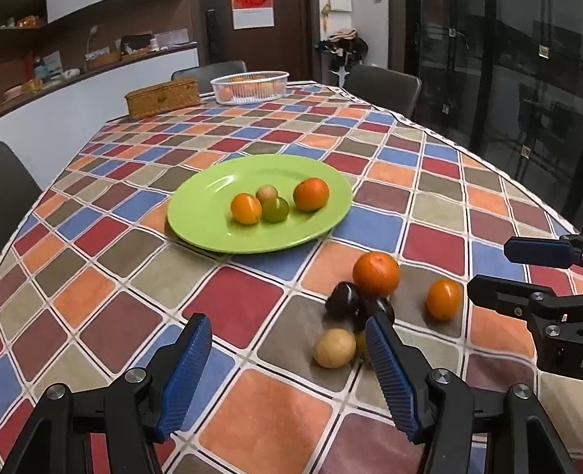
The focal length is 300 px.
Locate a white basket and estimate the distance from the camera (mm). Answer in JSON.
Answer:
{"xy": [250, 87], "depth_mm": 809}

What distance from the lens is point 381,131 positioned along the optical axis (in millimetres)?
584

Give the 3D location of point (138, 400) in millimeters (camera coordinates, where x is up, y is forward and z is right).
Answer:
(-45, 64, -43)

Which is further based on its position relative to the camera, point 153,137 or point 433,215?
point 153,137

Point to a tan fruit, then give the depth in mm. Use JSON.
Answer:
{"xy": [334, 347], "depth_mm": 179}

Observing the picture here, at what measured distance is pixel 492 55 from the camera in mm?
996

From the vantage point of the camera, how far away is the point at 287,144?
515mm

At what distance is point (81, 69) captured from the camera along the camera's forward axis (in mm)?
1498

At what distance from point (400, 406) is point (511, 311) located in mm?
94

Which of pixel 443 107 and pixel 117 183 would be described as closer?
pixel 117 183

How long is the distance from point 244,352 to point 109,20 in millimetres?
2409

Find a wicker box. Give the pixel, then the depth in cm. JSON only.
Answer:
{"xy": [162, 97], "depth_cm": 84.0}

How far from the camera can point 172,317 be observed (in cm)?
22.9

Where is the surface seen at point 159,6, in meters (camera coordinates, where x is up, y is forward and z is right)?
(1.670, 1.480, -0.940)

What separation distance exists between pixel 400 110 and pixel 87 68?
2.08 metres

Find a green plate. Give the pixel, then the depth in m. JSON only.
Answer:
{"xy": [206, 224], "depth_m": 0.317}

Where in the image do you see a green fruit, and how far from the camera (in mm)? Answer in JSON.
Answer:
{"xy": [276, 209], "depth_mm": 312}

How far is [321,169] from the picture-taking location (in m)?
0.39

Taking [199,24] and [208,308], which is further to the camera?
[199,24]

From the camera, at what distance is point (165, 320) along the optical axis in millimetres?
226

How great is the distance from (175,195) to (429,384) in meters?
0.35

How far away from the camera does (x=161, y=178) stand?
0.44 metres
